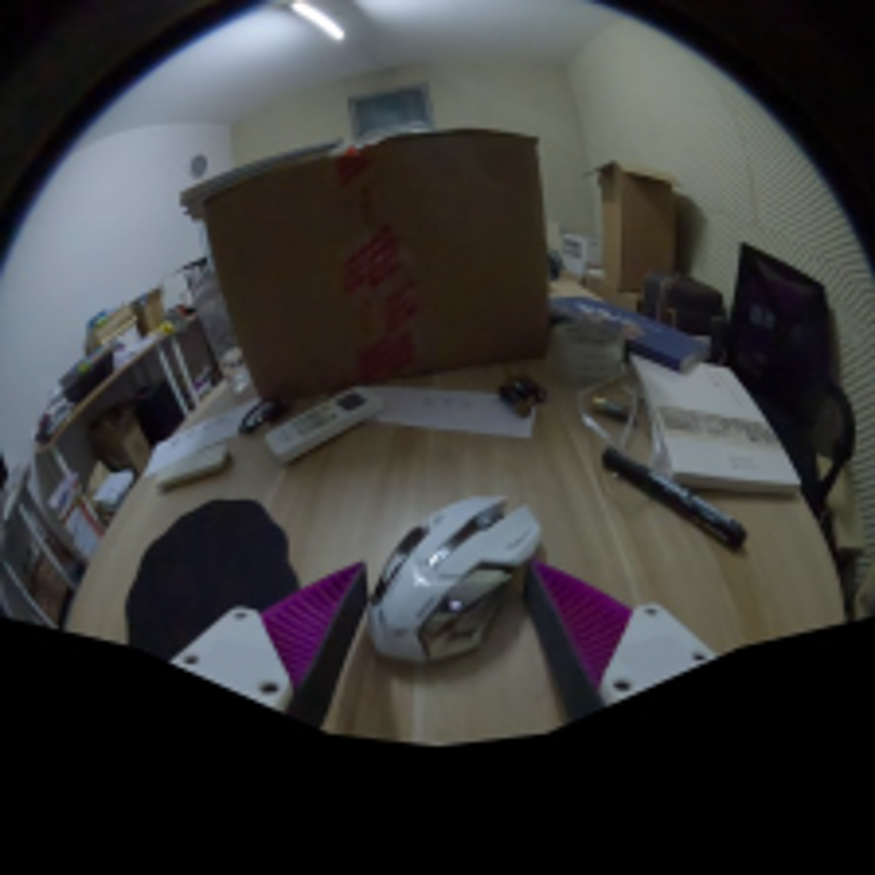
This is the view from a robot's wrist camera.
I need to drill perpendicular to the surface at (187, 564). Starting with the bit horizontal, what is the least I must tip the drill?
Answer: about 89 degrees
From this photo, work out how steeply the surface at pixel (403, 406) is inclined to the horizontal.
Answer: about 0 degrees
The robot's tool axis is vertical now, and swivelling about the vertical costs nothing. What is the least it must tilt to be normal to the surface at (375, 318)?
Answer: about 87 degrees
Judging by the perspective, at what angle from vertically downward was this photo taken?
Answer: about 54 degrees
